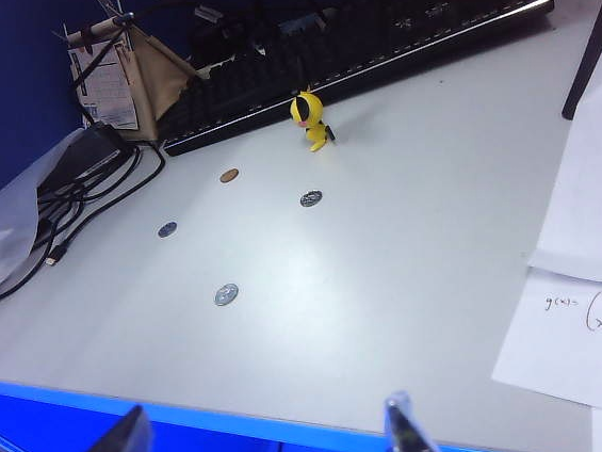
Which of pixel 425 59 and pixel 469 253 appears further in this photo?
pixel 425 59

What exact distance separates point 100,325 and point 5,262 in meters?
0.196

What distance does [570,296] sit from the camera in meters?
0.228

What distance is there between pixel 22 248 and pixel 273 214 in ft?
0.989

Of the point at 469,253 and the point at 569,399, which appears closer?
the point at 569,399

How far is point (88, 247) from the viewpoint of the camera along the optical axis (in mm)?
502

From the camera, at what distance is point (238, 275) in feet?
1.166

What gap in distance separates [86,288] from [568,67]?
0.440 m

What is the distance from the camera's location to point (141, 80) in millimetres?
608

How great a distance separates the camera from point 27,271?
520 mm

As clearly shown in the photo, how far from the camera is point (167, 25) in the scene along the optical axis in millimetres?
696

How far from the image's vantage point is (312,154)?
0.444 m

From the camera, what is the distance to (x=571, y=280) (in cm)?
23.4

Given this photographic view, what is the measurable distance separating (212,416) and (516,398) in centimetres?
15.8

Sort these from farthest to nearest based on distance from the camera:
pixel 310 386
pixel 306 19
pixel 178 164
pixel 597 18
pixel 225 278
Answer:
pixel 306 19 > pixel 178 164 > pixel 597 18 > pixel 225 278 > pixel 310 386

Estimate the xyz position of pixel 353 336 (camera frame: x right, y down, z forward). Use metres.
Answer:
(0.029, 0.061, 0.268)

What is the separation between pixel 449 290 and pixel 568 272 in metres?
0.058

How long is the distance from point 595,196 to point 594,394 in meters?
0.119

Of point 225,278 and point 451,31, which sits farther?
point 451,31

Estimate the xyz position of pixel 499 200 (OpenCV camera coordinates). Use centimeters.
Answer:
(12.2, -1.5, 29.5)

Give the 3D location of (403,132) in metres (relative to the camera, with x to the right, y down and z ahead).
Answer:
(0.086, -0.078, 0.403)

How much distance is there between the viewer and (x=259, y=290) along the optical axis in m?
0.332

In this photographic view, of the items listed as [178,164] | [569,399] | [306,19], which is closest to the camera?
[569,399]
